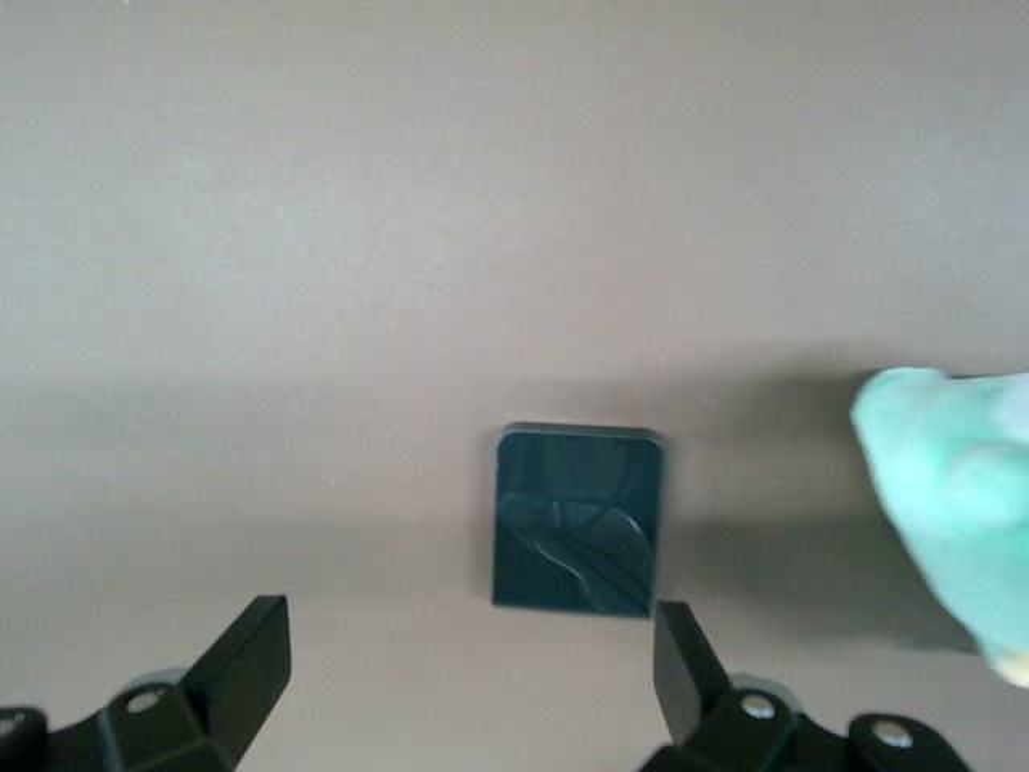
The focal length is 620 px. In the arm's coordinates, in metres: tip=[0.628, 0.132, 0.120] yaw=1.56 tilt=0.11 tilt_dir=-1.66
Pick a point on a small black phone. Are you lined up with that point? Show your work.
Small black phone: pixel (576, 517)
Where the gripper would land: (520, 495)
Error right in the picture ≈ 0.025 m
Error up in the picture ≈ -0.010 m
Picture right, in the arm's axes = (cos(yaw), sin(yaw)) = (cos(1.56), sin(1.56)) = (0.011, 1.000)
Picture up, in the arm's axes = (-sin(yaw), cos(yaw)) = (-1.000, 0.011)
Move = error right * picture right + error up * picture up = 0.025 * (0.011, 1.000) + (-0.010) * (-1.000, 0.011) = (0.010, 0.025) m
New position = tip + move = (0.628, 0.132) + (0.010, 0.025) = (0.638, 0.157) m
Length of the move = sqrt(0.010^2 + 0.025^2) = 0.027 m
Lined up (within 0.02 m)? 0.027 >= 0.02, so no
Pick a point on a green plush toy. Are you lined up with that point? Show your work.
Green plush toy: pixel (949, 497)
Where the gripper would land: (520, 495)
Error right in the picture ≈ 0.139 m
Error up in the picture ≈ 0.021 m
Picture right, in the arm's axes = (cos(yaw), sin(yaw)) = (cos(1.56), sin(1.56)) = (0.011, 1.000)
Picture up, in the arm's axes = (-sin(yaw), cos(yaw)) = (-1.000, 0.011)
Move = error right * picture right + error up * picture up = 0.139 * (0.011, 1.000) + 0.021 * (-1.000, 0.011) = (-0.019, 0.139) m
New position = tip + move = (0.628, 0.132) + (-0.019, 0.139) = (0.609, 0.271) m
Length of the move = sqrt((-0.019)^2 + 0.139^2) = 0.140 m
Lined up (within 0.02 m)? 0.140 >= 0.02, so no
